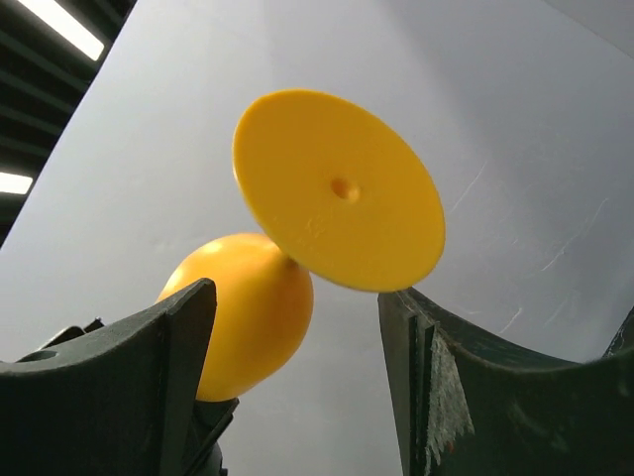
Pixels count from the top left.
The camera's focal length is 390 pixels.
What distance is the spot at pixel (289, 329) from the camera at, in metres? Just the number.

0.182

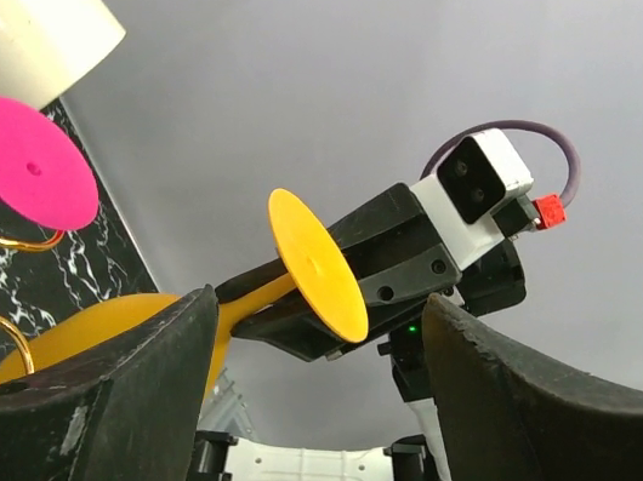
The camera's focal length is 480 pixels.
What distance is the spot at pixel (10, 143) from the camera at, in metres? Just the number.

0.226

